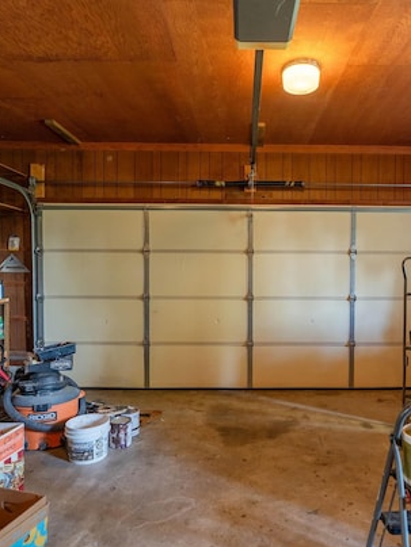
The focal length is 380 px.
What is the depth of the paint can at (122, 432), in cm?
284.2
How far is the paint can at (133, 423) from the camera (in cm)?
304.5
